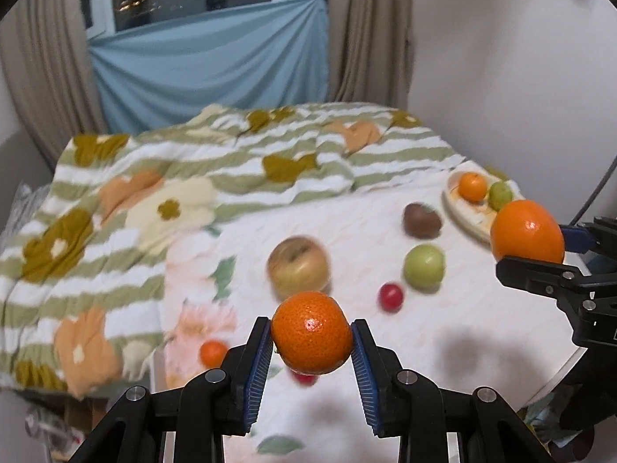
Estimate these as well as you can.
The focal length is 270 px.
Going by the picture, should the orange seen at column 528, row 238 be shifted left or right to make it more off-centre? Right.
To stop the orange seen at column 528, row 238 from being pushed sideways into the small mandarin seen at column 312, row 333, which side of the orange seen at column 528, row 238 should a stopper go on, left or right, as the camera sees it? Left.
